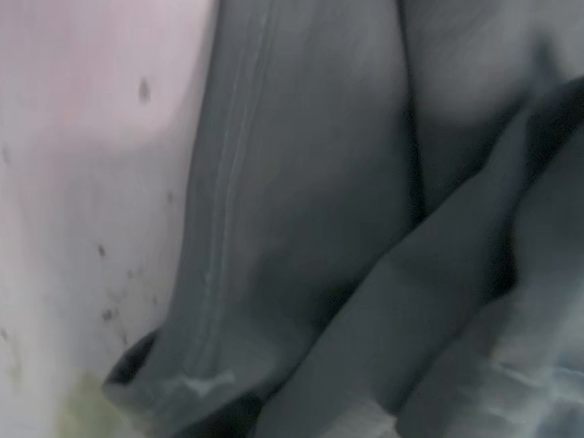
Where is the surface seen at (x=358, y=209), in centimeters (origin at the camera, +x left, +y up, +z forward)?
(-1.4, 0.1, 8.4)

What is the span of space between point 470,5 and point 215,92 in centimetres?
5.2

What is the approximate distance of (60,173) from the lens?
67 mm

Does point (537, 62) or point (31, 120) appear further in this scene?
point (537, 62)

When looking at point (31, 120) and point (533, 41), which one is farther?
point (533, 41)

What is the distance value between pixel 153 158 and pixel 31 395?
0.064 meters

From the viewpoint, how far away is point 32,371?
69mm

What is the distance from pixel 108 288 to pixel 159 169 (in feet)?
0.097

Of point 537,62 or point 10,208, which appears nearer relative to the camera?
point 10,208

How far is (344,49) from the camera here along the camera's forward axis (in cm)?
7.9

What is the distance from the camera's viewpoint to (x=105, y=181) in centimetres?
7.0

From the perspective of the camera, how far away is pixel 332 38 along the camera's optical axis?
79 mm

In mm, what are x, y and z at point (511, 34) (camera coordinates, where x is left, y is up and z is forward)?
(-42, 33, 87)

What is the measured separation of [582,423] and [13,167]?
6.03 inches

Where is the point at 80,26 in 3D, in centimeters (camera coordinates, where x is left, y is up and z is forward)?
(4.2, 3.6, 6.6)

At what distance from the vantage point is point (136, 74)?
0.070 m

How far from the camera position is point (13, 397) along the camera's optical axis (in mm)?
68

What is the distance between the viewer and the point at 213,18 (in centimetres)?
7.4

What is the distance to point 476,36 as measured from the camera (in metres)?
0.084

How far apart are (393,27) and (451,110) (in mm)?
20
